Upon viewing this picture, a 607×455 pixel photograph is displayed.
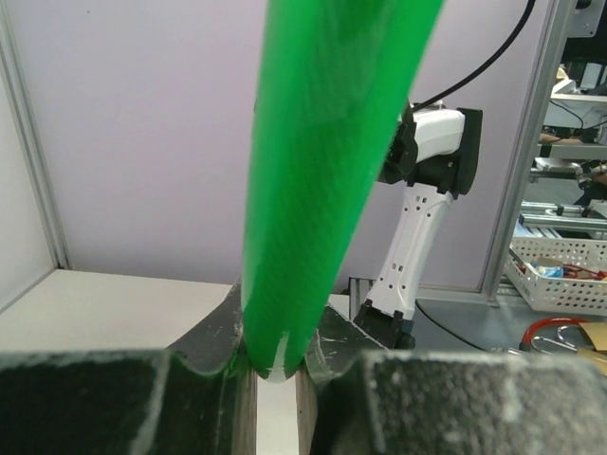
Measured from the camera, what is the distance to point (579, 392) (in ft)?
0.11

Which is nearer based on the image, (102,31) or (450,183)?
(450,183)

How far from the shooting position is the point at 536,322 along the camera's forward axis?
82.4cm

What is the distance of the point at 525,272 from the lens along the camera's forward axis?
2.842 feet

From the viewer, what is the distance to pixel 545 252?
0.98m

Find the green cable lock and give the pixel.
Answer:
(315,190)

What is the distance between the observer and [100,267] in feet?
3.30

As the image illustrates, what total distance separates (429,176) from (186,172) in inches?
21.03

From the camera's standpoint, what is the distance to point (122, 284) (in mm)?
906

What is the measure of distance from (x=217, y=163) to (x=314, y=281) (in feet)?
2.74

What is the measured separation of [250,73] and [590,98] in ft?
2.14

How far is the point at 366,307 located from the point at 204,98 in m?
0.53

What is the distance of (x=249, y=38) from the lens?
0.76 m

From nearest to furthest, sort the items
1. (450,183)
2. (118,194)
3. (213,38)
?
1. (450,183)
2. (213,38)
3. (118,194)

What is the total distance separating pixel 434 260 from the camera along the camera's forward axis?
2.993 ft

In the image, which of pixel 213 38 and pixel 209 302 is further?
pixel 209 302

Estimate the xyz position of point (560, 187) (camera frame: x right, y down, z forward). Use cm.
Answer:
(79.1, -12.5, 129.3)

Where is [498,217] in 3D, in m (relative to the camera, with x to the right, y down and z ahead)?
(0.400, -0.021, 0.858)
